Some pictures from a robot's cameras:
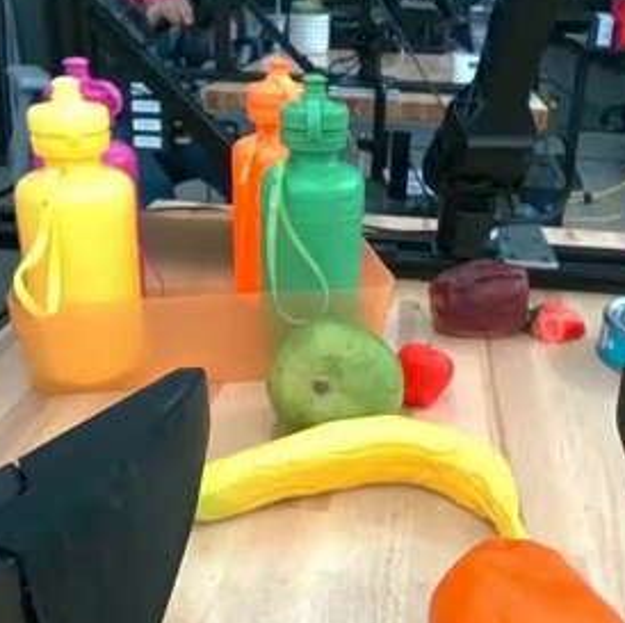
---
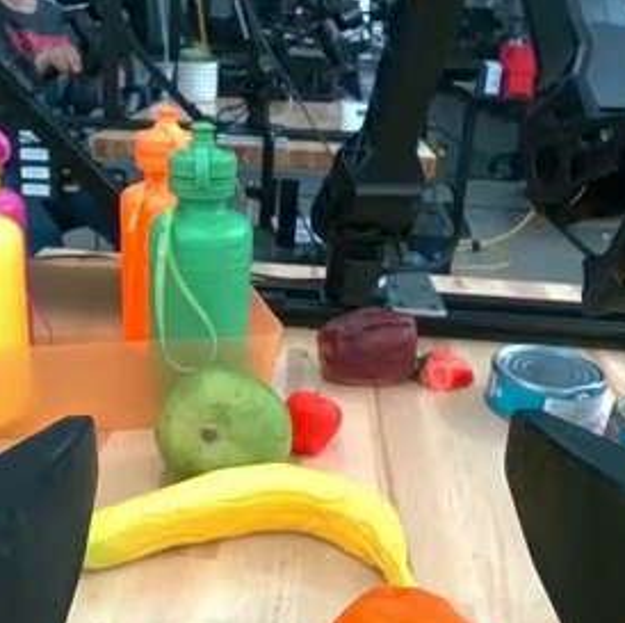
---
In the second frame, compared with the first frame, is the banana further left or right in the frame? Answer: left
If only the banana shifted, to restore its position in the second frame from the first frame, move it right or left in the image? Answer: left
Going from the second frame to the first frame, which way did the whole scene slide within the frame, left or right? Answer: right
